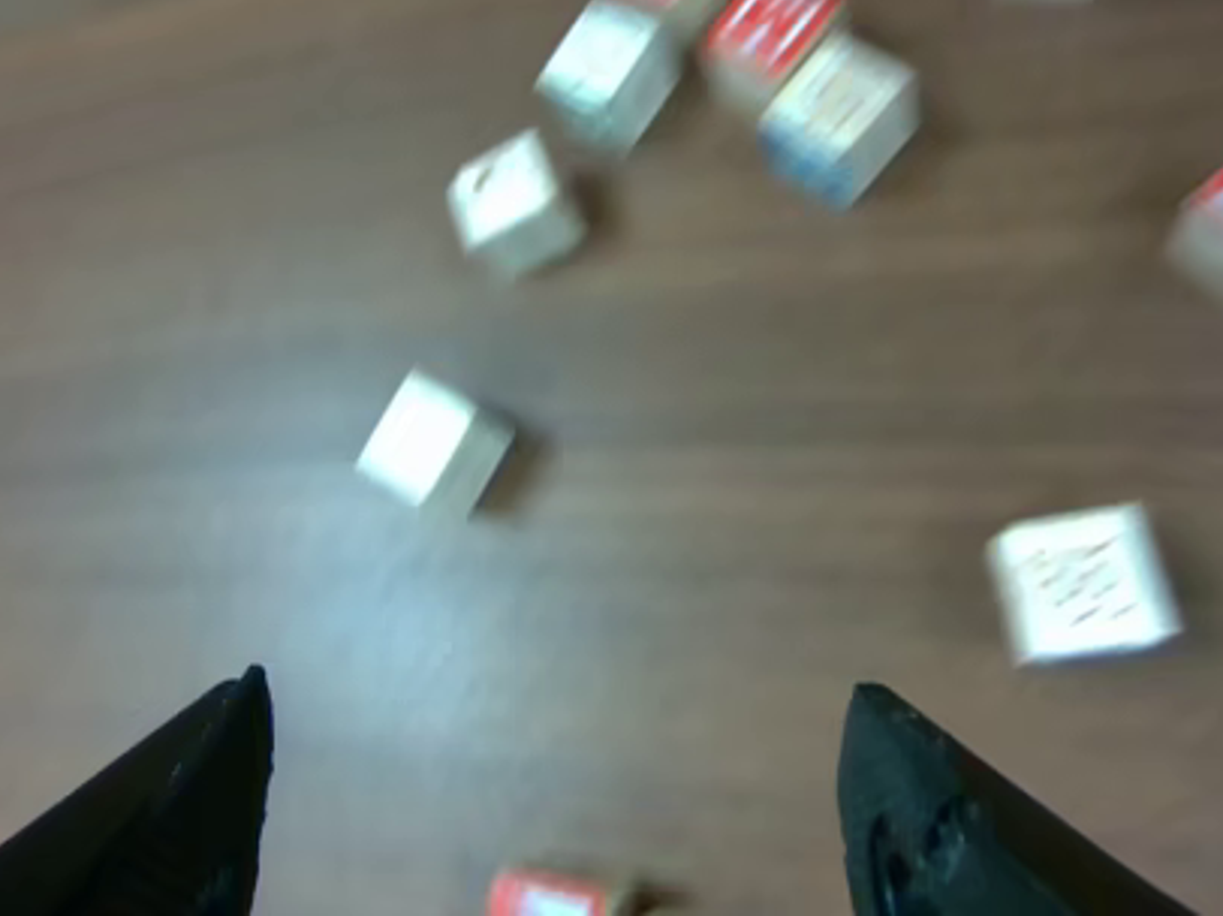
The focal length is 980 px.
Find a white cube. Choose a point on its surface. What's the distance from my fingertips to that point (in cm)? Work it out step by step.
Where the fingertips would meet: pixel (552, 730), depth ~ 9.5 cm
White cube: pixel (1076, 564), depth ~ 22.2 cm
Ahead = object depth - fingertip depth = 22.2 - 9.5 = 12.7 cm
Right of the fingertips ~ 12.0 cm
Down from the fingertips ~ 1.0 cm
Distance = sqrt(ahead**2 + right**2 + down**2) = sqrt(12.7**2 + 12.0**2 + 1.0**2) = 17.5 cm
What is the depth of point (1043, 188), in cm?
28.2
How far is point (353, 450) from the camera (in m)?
0.344
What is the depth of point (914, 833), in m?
0.076
